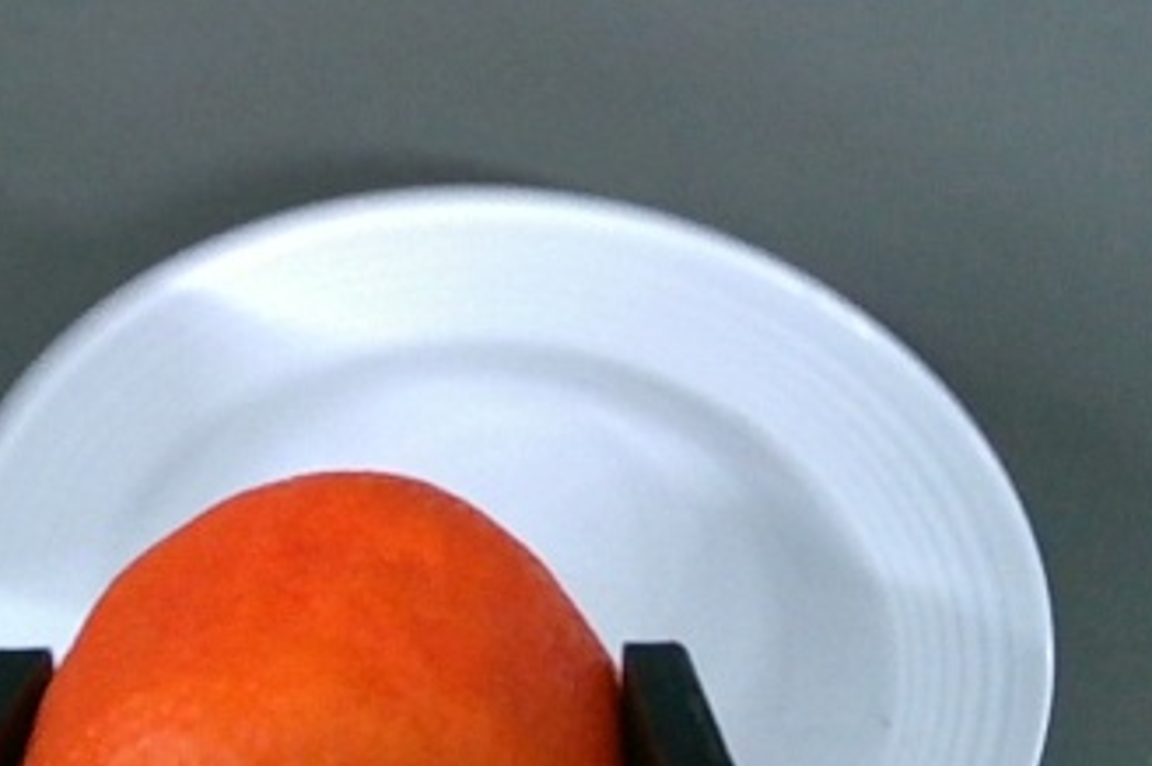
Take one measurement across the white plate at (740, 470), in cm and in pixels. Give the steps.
Actual size ≈ 20.2 cm
Opposite edges: (6, 399), (1046, 591)
Size in the image = sqrt((1046 - 6)^2 + (591 - 399)^2) = 1058 px
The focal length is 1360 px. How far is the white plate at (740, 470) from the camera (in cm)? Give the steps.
Distance = focal length * actual size / size in the image = 1360 * 20.2 / 1058 = 26.0 cm
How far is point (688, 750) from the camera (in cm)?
13.0
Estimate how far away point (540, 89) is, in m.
0.26
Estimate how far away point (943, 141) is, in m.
0.26
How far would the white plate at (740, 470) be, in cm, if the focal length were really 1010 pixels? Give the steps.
Distance = focal length * actual size / size in the image = 1010 * 20.2 / 1058 = 19.3 cm
